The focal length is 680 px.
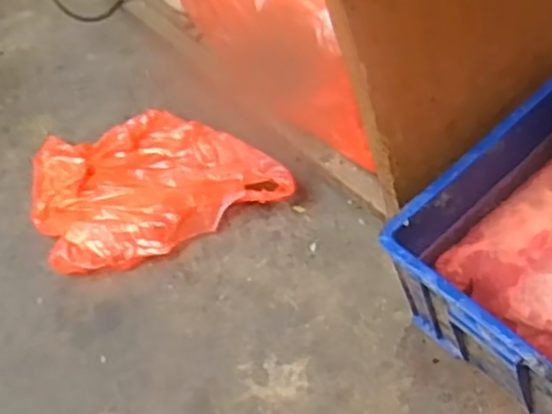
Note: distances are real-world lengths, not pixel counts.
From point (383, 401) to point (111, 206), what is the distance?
568 mm

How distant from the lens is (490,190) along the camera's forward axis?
0.883m

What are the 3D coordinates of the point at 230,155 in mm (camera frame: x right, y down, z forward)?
(-64, -82, 1196)

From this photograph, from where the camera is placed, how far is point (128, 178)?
1265 millimetres

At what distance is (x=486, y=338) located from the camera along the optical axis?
71.3 centimetres

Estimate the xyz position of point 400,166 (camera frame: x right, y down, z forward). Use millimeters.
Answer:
(150, -50, 815)

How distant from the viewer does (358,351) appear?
3.198 feet

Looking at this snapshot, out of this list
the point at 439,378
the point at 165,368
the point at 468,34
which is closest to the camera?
the point at 468,34

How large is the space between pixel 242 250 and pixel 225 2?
0.390 m

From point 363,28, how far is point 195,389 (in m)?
0.595

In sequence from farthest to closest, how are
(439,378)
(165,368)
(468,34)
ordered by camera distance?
1. (165,368)
2. (439,378)
3. (468,34)

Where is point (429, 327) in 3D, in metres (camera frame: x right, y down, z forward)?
(0.214, 0.169, 0.932)

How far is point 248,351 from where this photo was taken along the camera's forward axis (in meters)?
1.022

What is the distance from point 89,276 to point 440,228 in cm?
58.8

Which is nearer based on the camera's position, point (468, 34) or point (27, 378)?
point (468, 34)

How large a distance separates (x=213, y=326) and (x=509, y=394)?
0.455 meters

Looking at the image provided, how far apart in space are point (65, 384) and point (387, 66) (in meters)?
0.688

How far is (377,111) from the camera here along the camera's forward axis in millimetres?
729

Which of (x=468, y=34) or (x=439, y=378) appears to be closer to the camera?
(x=468, y=34)

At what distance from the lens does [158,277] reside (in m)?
1.151

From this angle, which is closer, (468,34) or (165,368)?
(468,34)

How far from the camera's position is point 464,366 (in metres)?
0.906

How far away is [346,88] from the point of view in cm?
75.2
